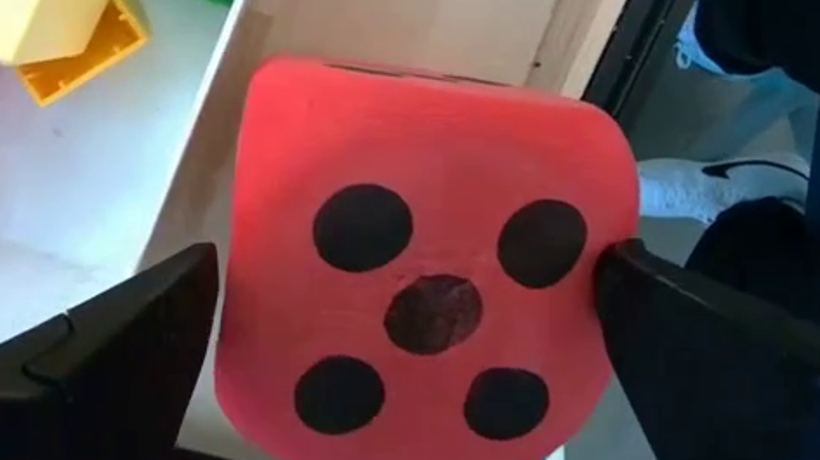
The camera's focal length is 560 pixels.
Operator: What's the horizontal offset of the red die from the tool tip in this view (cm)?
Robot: right 0.4 centimeters
